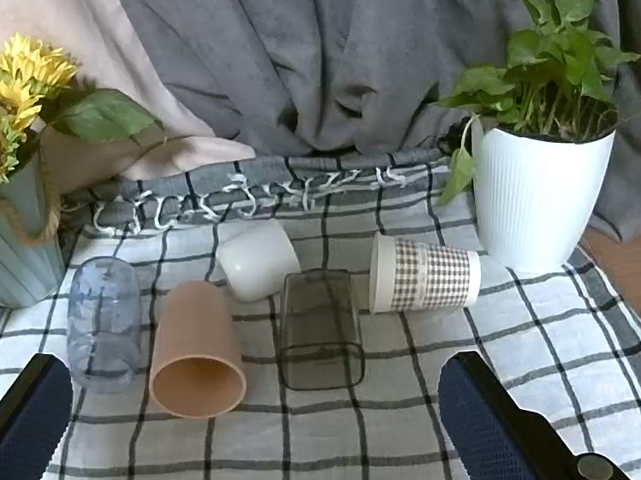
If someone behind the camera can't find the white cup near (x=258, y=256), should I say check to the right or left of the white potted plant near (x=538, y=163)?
left
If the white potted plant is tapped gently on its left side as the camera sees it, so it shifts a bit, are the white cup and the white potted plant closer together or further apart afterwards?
further apart
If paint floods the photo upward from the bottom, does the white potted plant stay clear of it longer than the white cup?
yes
